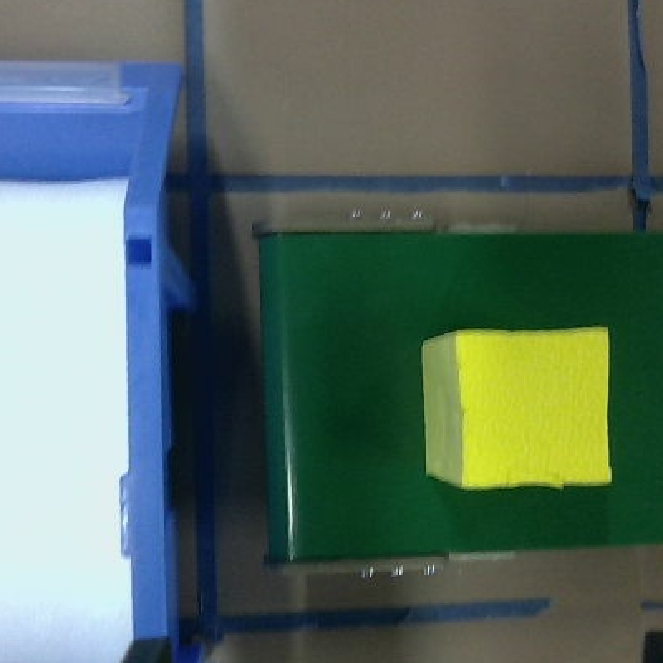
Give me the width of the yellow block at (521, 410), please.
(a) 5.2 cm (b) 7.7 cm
b
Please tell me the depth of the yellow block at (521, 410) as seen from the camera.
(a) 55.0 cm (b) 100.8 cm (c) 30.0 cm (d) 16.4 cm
c
